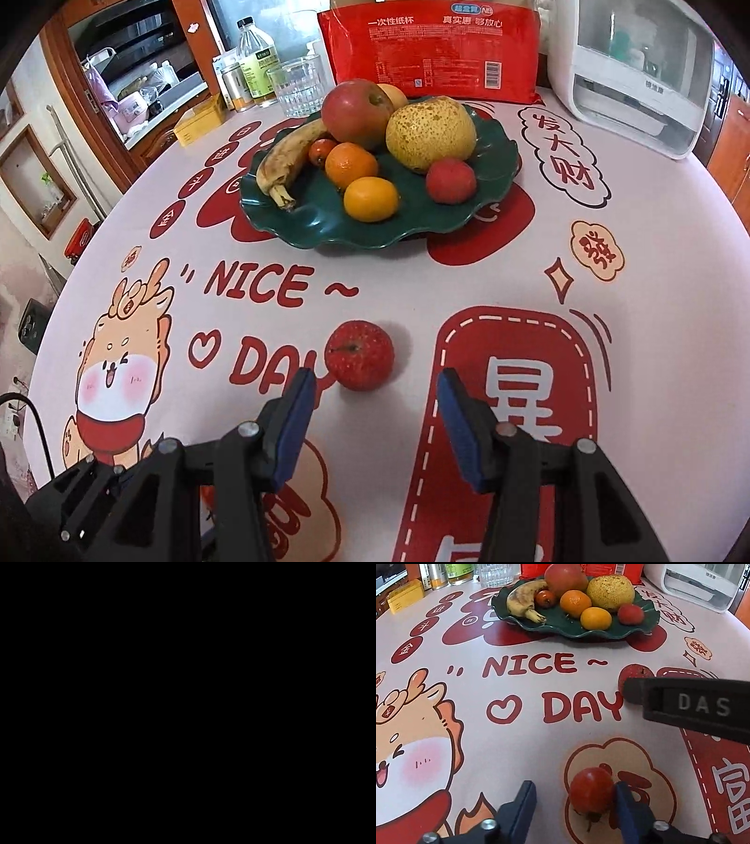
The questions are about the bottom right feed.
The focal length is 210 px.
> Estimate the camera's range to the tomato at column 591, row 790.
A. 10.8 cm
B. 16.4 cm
A.
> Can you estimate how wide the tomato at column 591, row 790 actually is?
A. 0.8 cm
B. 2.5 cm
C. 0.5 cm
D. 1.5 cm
B.
